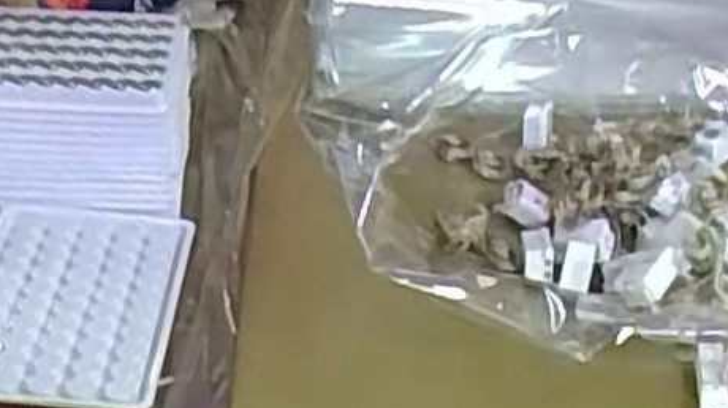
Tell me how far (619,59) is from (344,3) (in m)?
0.193

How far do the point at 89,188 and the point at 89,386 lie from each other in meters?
0.123

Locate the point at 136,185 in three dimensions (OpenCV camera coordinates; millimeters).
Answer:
(-113, -9, 552)

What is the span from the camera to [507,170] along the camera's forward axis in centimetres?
57.8

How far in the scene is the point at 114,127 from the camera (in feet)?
1.772

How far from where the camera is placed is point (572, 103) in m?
0.616

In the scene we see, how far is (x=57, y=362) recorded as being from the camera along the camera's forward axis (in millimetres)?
474

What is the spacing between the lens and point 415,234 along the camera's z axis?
51.8cm

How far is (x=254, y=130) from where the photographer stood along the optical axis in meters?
0.612

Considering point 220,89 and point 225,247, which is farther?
point 220,89

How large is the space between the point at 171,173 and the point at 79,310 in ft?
0.296

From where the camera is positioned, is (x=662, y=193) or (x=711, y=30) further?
(x=711, y=30)

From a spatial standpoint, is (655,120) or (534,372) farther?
(655,120)

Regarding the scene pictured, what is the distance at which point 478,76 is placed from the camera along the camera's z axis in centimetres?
64.4

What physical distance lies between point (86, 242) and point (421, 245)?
0.163 m

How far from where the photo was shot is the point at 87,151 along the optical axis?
545 mm

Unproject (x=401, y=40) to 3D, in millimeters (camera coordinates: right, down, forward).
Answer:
(23, -100, 662)

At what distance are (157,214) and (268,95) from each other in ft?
0.383

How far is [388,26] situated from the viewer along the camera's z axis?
694mm

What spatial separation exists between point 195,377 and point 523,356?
0.151 meters

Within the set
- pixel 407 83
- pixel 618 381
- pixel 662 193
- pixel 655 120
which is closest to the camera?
pixel 618 381

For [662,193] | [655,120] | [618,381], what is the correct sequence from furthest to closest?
[655,120] > [662,193] > [618,381]

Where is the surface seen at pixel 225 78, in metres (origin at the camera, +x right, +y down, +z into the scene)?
(-0.084, -0.076, 0.670)
